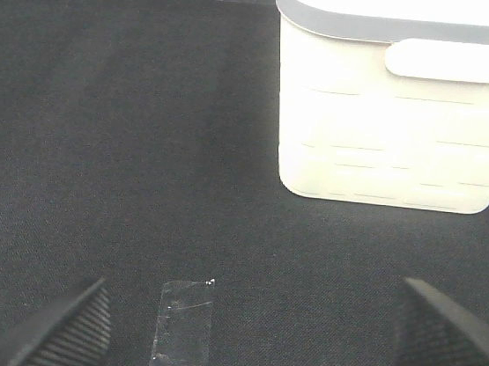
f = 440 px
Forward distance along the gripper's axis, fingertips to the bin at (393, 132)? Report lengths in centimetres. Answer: Along the gripper's pointing direction, the bin at (393, 132) lies ahead of the fingertips by 23.7 centimeters.
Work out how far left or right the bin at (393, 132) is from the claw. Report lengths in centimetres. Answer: Measured sideways from the fingers, the position of the bin at (393, 132) is 11.5 centimeters to the right.
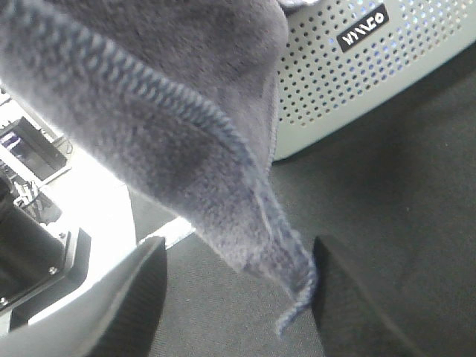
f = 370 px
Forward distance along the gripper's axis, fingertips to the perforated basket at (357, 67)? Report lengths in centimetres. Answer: Along the gripper's pointing direction, the perforated basket at (357, 67) lies ahead of the fingertips by 31.3 centimeters.
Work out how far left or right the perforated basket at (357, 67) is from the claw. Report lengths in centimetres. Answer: Measured sideways from the fingers, the position of the perforated basket at (357, 67) is 13.6 centimeters to the right.
